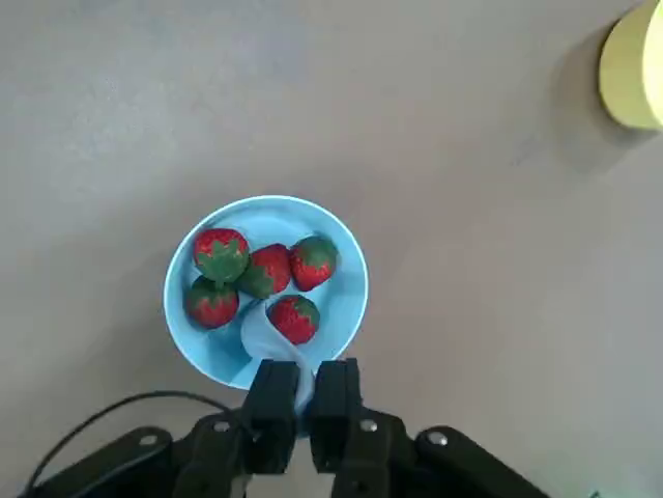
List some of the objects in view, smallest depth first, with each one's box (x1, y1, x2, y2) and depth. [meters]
1. red strawberry: [194, 228, 249, 282]; 0.227 m
2. red strawberry: [185, 276, 238, 329]; 0.234 m
3. red strawberry: [237, 244, 291, 299]; 0.241 m
4. red strawberry: [268, 295, 320, 344]; 0.245 m
5. light blue bowl: [164, 195, 369, 389]; 0.248 m
6. red strawberry: [289, 236, 338, 292]; 0.250 m
7. yellow cup: [599, 0, 663, 130]; 0.310 m

